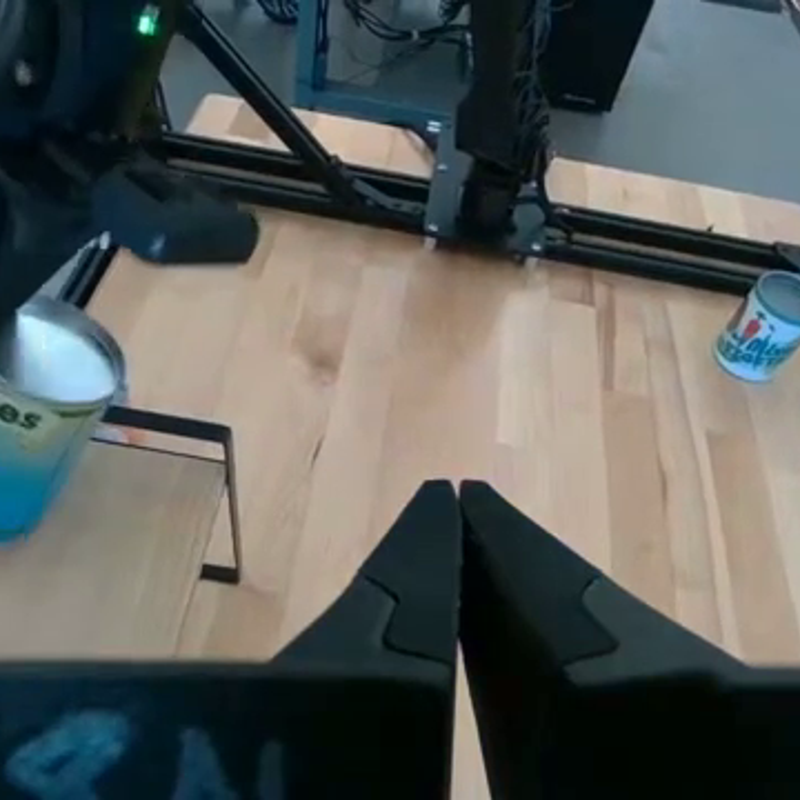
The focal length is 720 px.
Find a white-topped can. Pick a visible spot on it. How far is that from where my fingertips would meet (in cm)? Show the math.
Where the fingertips would meet: at (447, 518), depth ≈ 10.9 cm
White-topped can: at (783, 312), depth ≈ 62.9 cm
Ahead = object depth − fingertip depth = 62.9 − 10.9 = 52.0 cm
Right of the fingertips ≈ 34.8 cm
Down from the fingertips ≈ -9.3 cm
Straight-line distance = √(ahead² + right² + down²) = √(52.0² + 34.8² + (-9.3)²) = 63.3 cm
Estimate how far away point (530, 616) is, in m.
0.067
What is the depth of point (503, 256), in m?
0.752
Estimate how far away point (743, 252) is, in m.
0.775
